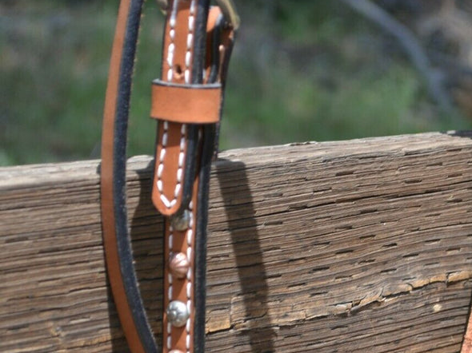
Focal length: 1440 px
Please tell me how long the leather keeper loop at x=186, y=103 is. -> 29 mm
